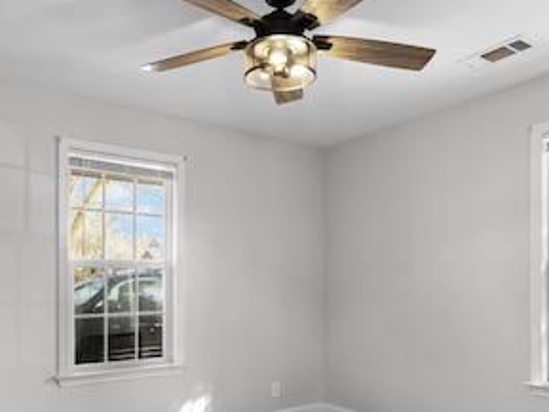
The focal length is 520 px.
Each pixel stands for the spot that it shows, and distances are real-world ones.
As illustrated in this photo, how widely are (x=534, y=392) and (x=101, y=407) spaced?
2.96m

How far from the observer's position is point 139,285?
3912 mm

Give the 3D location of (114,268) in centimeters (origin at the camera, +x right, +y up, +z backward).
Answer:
(-120, -48, -380)

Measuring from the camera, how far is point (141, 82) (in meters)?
3.52

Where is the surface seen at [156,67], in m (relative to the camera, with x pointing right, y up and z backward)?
(-0.56, 0.64, -2.56)

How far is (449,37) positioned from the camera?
2986mm

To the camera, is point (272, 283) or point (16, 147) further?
point (272, 283)

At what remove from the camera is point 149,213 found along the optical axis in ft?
13.2

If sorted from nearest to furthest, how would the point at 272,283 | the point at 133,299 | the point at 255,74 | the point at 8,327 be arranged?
the point at 255,74 → the point at 8,327 → the point at 133,299 → the point at 272,283

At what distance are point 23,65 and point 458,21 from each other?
97.9 inches

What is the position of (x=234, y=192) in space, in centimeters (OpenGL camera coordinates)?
(-35, 9, -449)

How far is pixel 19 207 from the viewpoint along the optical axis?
3406mm

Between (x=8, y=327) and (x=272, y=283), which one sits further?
(x=272, y=283)

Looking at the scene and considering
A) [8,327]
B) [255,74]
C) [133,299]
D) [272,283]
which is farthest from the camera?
[272,283]

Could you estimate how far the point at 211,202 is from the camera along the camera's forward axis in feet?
14.2

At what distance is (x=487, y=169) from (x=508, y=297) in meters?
0.90

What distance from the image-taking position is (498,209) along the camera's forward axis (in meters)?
3.66

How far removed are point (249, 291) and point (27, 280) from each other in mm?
1834

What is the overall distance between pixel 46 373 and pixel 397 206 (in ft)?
9.84

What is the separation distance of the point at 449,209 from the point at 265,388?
2.17 metres

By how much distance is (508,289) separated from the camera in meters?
3.52

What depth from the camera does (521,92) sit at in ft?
11.9

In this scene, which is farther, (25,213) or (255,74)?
(25,213)
